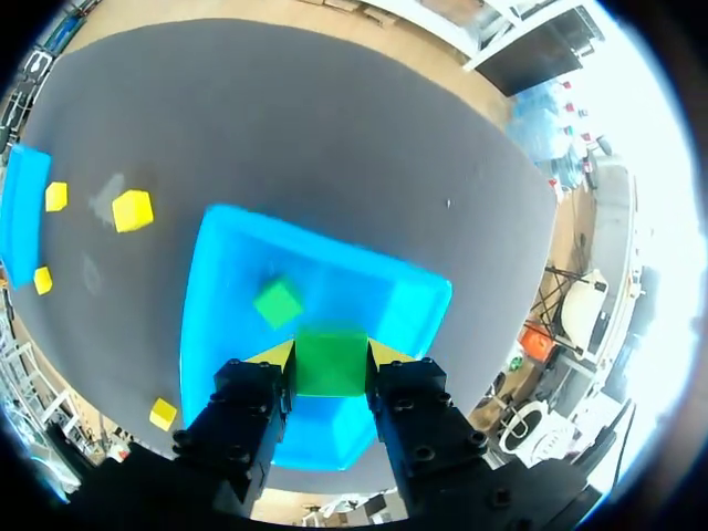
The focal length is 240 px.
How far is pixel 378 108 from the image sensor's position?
18.6 cm

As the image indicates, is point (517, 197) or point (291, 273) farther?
point (517, 197)

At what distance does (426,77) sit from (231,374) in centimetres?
29.6

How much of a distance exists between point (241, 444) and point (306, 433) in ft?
0.731

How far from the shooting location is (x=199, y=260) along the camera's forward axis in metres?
0.121

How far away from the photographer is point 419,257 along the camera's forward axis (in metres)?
0.216

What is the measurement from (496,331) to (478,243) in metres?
0.132

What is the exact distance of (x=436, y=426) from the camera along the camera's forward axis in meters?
0.053

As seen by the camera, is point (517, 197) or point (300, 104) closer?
point (300, 104)

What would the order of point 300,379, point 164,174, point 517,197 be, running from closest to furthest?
1. point 300,379
2. point 164,174
3. point 517,197

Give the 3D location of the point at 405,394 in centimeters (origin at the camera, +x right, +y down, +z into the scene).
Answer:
(2.2, 4.7, 6.9)

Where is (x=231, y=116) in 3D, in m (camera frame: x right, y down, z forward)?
(-0.100, -0.130, 0.168)

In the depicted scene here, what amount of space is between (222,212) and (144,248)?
14.5 centimetres

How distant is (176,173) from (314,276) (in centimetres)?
16.5

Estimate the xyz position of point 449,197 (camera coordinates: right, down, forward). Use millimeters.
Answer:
(109, -62, 211)

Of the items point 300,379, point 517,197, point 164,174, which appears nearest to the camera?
point 300,379

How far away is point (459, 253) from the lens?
22.3 centimetres

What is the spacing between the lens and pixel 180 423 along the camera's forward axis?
0.211 meters

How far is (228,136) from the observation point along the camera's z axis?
17.2cm

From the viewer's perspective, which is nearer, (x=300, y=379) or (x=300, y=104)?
(x=300, y=379)

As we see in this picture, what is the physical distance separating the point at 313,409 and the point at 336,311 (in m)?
0.129

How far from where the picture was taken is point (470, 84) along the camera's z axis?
89.0 cm

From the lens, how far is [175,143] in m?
0.163
